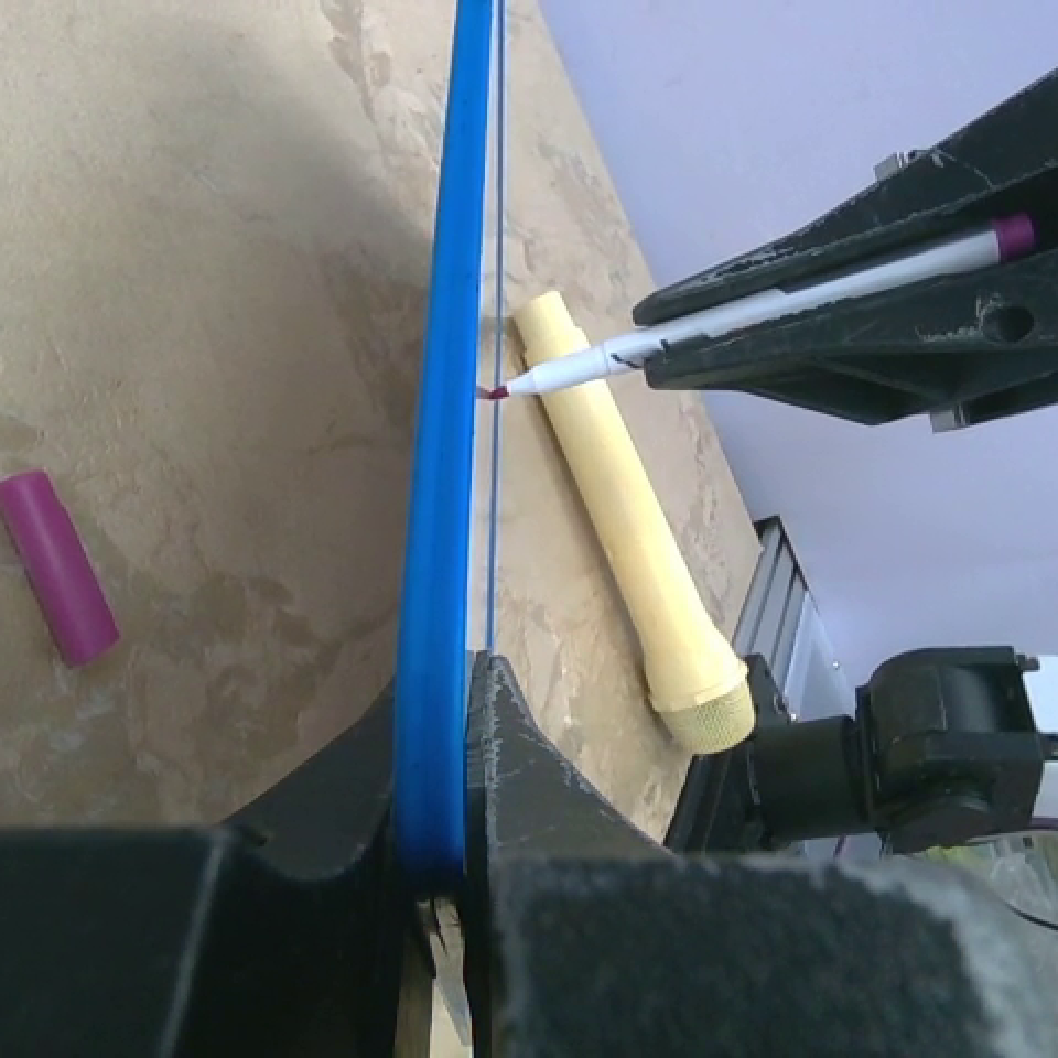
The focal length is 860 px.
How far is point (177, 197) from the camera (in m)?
0.25
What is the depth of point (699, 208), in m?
0.64
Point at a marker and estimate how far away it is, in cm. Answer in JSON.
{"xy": [970, 252], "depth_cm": 19.2}
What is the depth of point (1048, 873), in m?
0.91
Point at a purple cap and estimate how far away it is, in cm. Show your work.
Position in the image: (80, 618)
Edges: (18, 475), (96, 656)
Size in pixels = sqrt((96 - 18)**2 + (656 - 475)**2) = 197 px
Actual size ~ 4.1 cm
Depth = focal length * actual size / size in pixels = 860 * 4.1 / 197 = 17.9 cm
